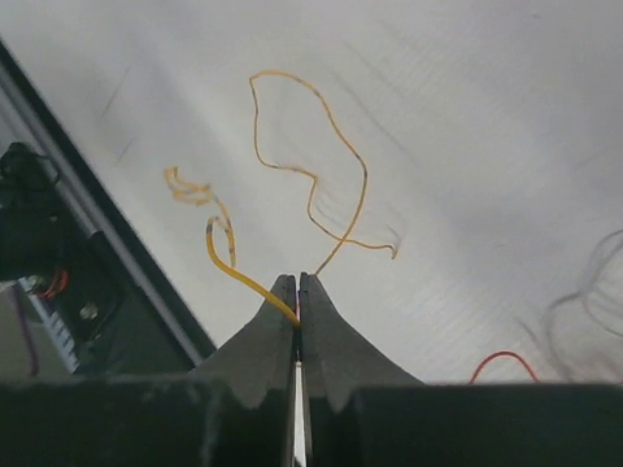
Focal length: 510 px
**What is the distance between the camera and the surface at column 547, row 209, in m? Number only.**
0.264

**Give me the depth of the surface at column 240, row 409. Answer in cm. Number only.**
4.0

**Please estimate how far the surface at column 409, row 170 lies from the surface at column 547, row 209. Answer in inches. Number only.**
3.0

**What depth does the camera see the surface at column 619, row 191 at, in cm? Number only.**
24.7

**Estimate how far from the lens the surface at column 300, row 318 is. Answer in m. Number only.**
0.107

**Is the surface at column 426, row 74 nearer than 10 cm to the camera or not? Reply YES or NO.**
NO

